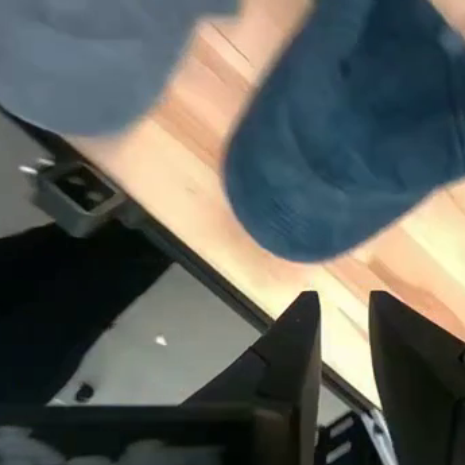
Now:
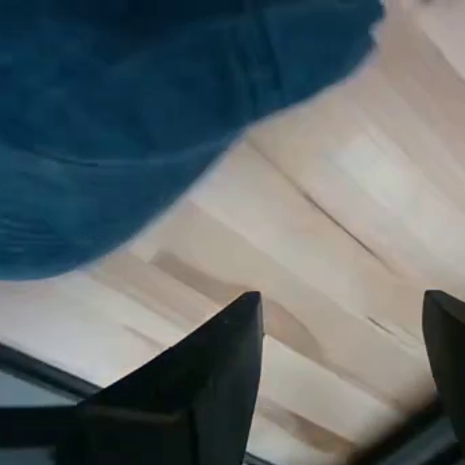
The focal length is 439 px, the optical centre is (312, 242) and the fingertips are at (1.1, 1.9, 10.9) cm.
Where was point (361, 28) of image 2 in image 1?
out of view
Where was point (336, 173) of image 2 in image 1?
out of view
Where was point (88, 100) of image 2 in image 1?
[367, 160]
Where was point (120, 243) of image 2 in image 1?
[353, 248]
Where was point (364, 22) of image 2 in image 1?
out of view
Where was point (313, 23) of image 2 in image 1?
out of view
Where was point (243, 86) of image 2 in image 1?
[456, 158]
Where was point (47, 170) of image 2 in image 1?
[338, 197]
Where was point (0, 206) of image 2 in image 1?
[308, 215]
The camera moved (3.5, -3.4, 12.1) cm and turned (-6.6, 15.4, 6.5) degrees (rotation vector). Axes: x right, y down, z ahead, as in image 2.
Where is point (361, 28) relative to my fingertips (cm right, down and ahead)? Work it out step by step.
In image 1: out of view, so can't triangulate
Depth ~ 18.4 cm
Right of the camera = (x - centre x) * depth / focal length = (361 - 312) * 18.4 / 439 = 2.1 cm
Down from the camera = (y - centre y) * depth / focal length = (28 - 242) * 18.4 / 439 = -9.0 cm
From the fingertips = (right, down, depth) - fingertips = (2.1, -9.0, 18.4) - (1.1, 1.9, 10.9) = (1.0, -10.9, 7.5) cm
Between the fingers? no
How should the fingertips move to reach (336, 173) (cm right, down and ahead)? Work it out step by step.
In image 1: out of view, so can't triangulate
Depth ~ 23.1 cm
Right of the camera = (x - centre x) * depth / focal length = (336 - 312) * 23.1 / 439 = 1.3 cm
Down from the camera = (y - centre y) * depth / focal length = (173 - 242) * 23.1 / 439 = -3.6 cm
From the fingertips = (right, down, depth) - fingertips = (1.3, -3.6, 23.1) - (1.1, 1.9, 10.9) = (0.2, -5.5, 12.2) cm
Between the fingers? no
